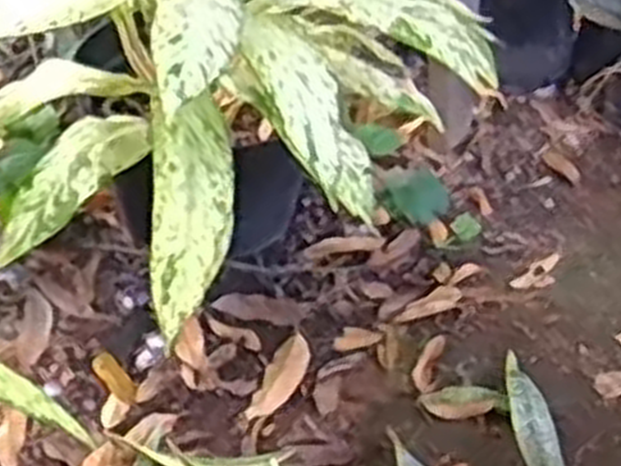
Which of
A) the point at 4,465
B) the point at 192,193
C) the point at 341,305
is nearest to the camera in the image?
the point at 192,193

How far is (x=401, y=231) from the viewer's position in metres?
1.37

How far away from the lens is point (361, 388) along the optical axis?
46.55 inches

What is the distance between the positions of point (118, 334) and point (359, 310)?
29.8 centimetres

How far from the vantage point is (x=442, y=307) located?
1265mm

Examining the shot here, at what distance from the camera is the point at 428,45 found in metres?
0.93

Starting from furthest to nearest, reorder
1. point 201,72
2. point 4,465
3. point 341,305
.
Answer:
1. point 341,305
2. point 4,465
3. point 201,72

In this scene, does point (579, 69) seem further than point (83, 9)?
Yes

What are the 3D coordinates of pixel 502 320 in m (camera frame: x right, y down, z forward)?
(0.237, 0.108, 1.235)

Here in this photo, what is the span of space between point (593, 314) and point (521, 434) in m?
0.24

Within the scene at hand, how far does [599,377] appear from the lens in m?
1.14

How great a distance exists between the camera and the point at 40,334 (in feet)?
4.07

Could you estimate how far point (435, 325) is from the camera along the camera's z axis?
4.070 ft

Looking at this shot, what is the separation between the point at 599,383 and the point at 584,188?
15.52 inches

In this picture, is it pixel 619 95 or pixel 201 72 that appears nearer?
pixel 201 72

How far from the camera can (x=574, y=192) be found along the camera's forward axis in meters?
1.44

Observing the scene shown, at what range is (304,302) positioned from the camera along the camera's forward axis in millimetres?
1287

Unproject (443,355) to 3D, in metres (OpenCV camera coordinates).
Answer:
(0.159, 0.146, 1.196)

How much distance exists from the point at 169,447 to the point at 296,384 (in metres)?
0.18

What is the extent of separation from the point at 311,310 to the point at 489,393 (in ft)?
0.86

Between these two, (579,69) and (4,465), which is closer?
(4,465)

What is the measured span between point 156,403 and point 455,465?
1.167ft

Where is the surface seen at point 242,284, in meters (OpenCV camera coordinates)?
(-0.087, 0.067, 1.310)
